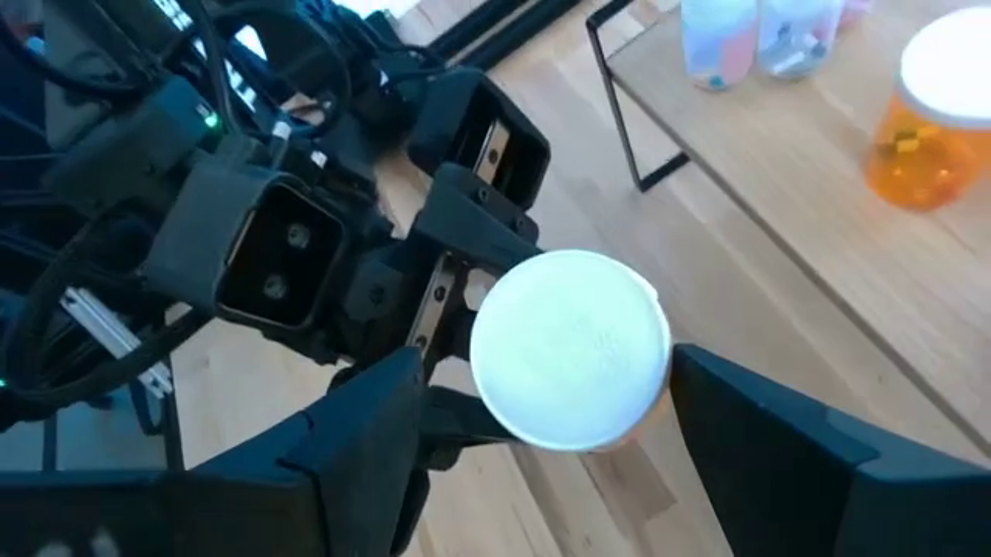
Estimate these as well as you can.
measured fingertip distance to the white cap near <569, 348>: 5 millimeters
